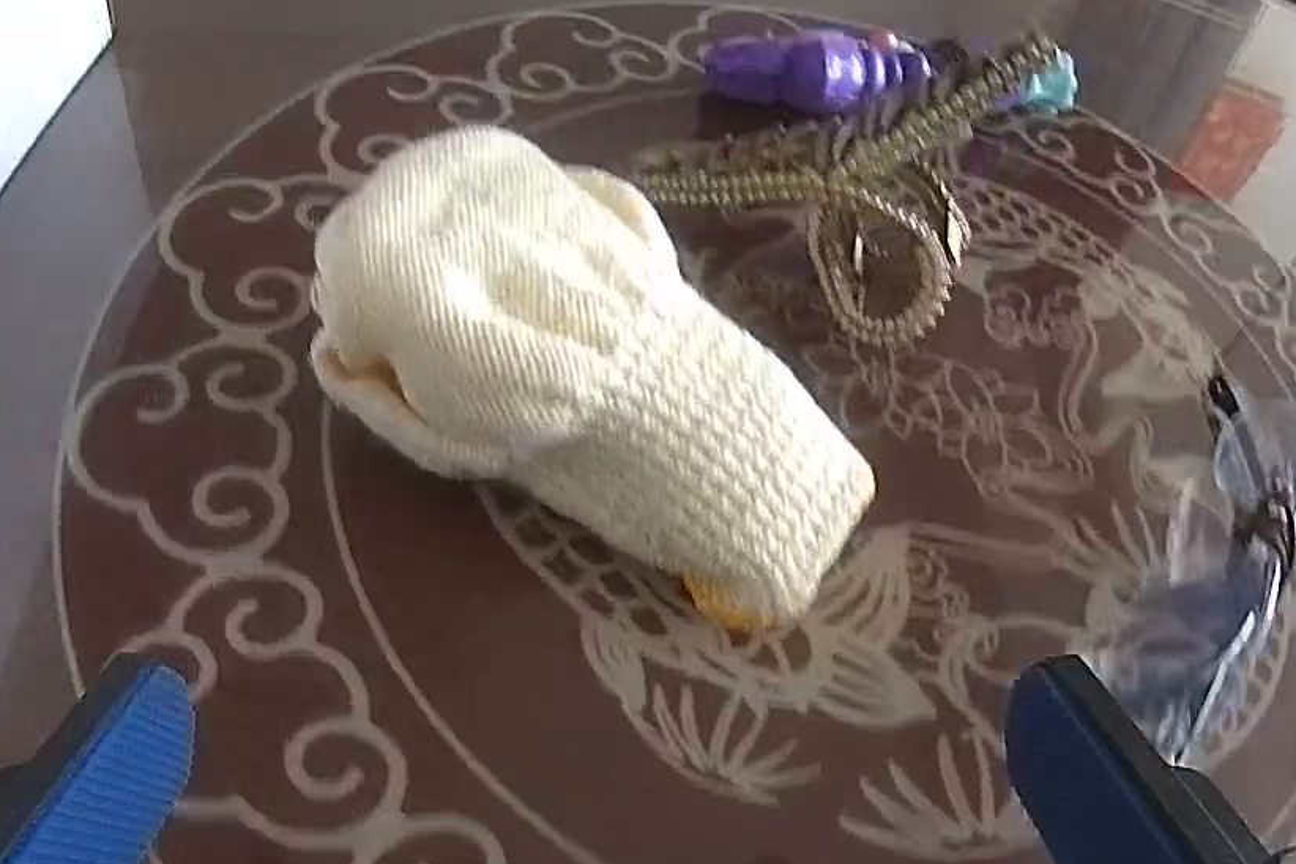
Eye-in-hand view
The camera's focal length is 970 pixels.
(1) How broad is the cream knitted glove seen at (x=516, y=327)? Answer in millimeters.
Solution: About 53 millimeters
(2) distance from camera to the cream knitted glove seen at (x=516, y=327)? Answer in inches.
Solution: About 6.1 inches
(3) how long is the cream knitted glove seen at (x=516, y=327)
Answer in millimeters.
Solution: About 108 millimeters
